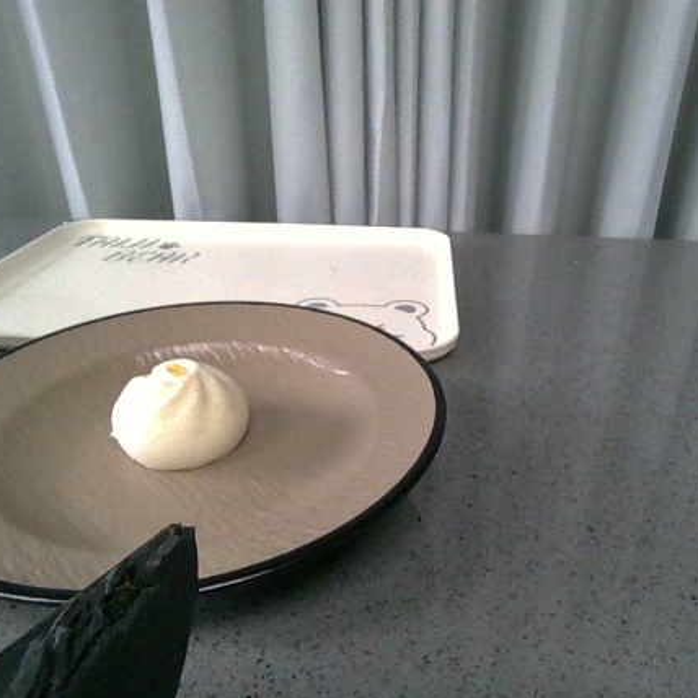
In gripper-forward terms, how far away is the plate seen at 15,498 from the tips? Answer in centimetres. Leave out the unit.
12.5
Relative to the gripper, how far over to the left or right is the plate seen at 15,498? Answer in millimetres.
left: 159
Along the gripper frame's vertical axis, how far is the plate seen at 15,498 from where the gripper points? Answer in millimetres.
down: 92
